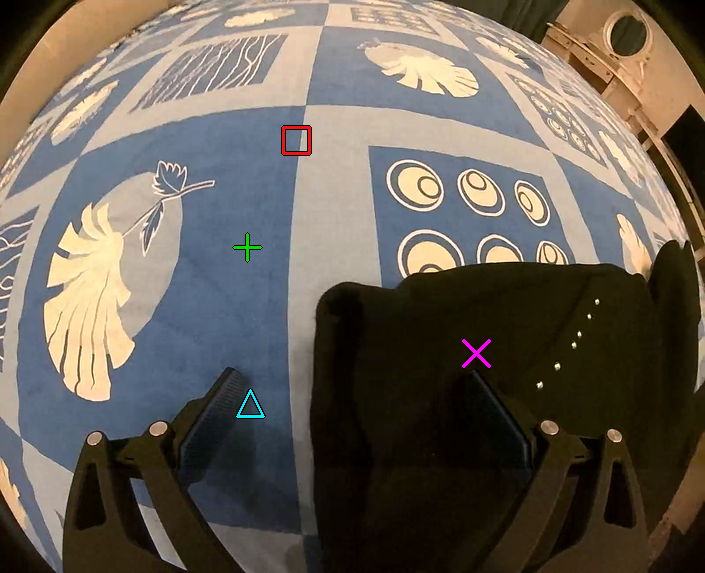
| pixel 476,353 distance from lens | 4.2 in |
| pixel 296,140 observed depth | 5.6 in |
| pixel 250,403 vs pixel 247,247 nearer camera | Pixel 250,403 |
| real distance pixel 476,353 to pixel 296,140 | 6.0 in |
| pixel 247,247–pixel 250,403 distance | 2.7 in |
